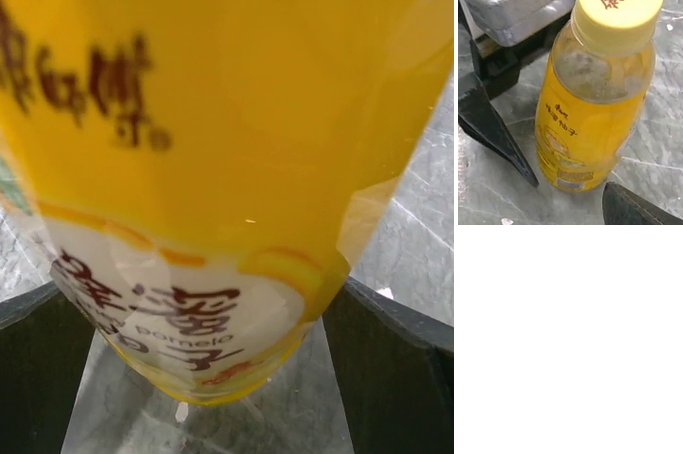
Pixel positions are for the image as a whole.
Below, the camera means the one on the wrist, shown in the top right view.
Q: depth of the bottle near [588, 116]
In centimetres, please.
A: 18.3 cm
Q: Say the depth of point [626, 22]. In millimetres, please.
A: 131 mm
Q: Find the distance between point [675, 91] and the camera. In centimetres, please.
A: 36.6 cm
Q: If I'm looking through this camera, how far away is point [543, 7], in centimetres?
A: 17.3 cm
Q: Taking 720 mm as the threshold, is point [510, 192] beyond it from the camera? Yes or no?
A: no
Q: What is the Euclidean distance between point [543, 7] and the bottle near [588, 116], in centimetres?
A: 5.4 cm
